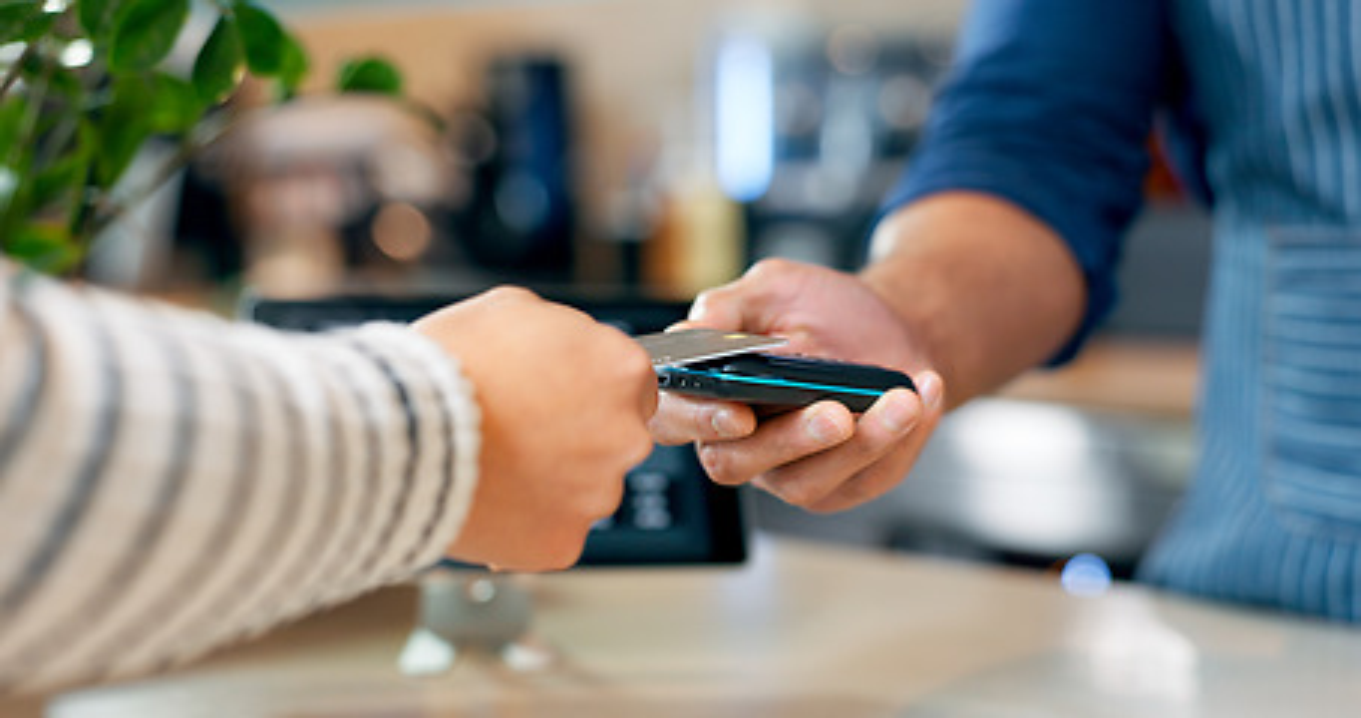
Estimate how far from the lens the black smartphone near <782, 381> is. Round it. -> Approximately 104 centimeters
